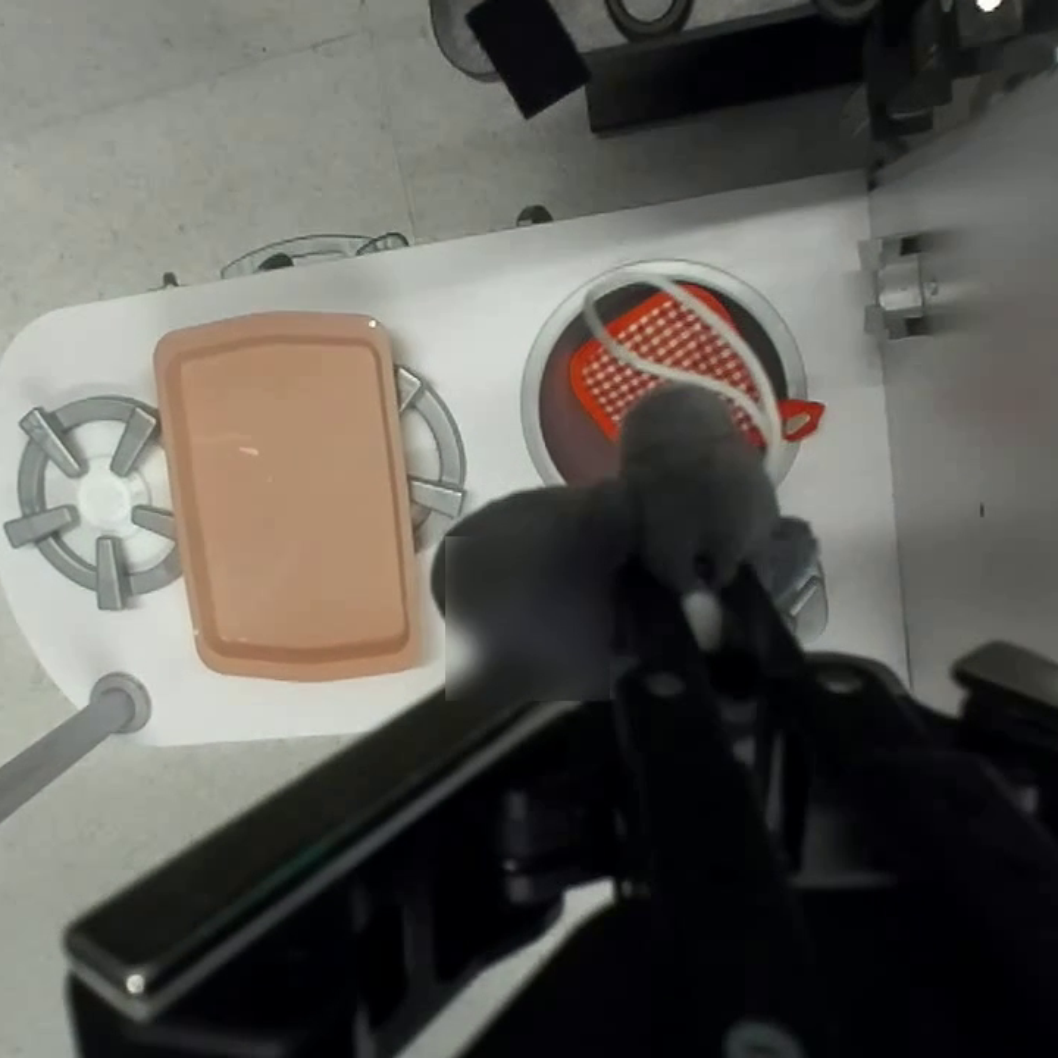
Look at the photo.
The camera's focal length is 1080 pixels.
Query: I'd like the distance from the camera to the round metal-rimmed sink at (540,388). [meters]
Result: 0.640
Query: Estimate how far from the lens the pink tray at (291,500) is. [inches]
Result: 25.9
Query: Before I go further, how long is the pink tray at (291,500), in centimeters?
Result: 22.6
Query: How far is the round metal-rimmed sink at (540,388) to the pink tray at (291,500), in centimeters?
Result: 16.6
